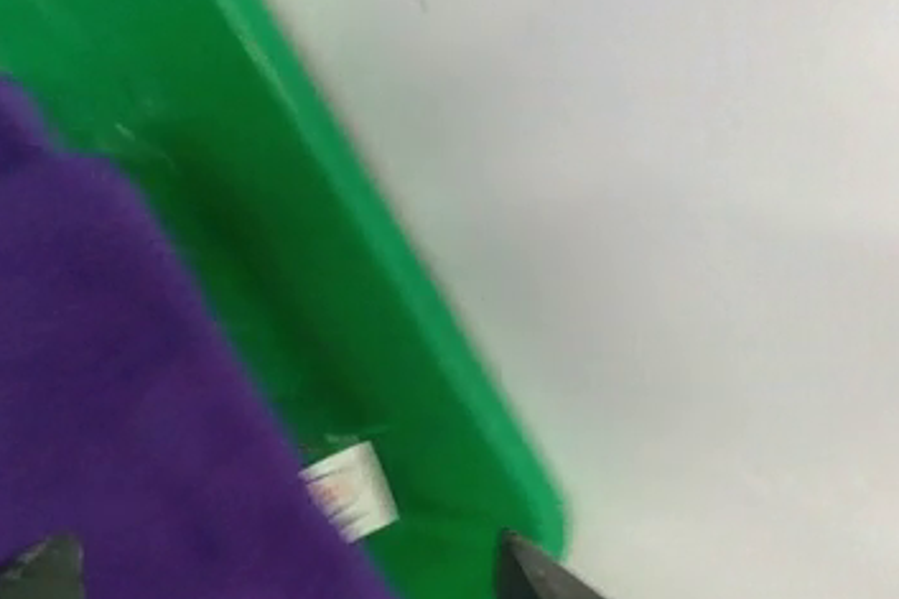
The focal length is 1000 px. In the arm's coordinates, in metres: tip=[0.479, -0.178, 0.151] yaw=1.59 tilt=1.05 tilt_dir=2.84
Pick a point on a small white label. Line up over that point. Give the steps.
Small white label: pixel (362, 480)
Spot straight below the gripper: (116, 551)
Offset right in the picture ≈ 0.086 m
Offset up in the picture ≈ 0.019 m
Picture right, in the arm's axes = (cos(yaw), sin(yaw)) = (cos(1.59), sin(1.59)) = (-0.019, 1.000)
Picture up, in the arm's axes = (-sin(yaw), cos(yaw)) = (-1.000, -0.019)
Move = offset right × picture right + offset up × picture up = 0.086 × (-0.019, 1.000) + 0.019 × (-1.000, -0.019) = (-0.021, 0.086) m
Goal = tip + move = (0.479, -0.178) + (-0.021, 0.086) = (0.458, -0.092) m
Length of the move = √((-0.021)² + 0.086²) = 0.089 m
Lined up already (within 0.02 m)? 0.089 ≥ 0.02, so no
